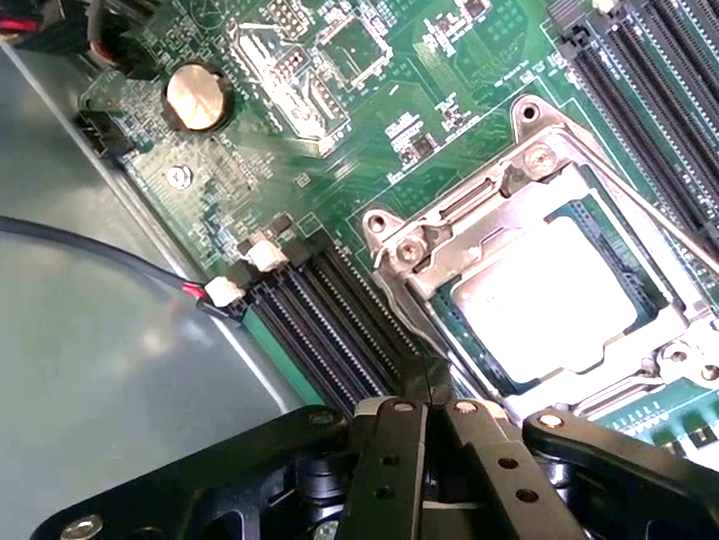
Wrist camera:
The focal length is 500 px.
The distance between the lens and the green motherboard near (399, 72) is 14.8 centimetres.
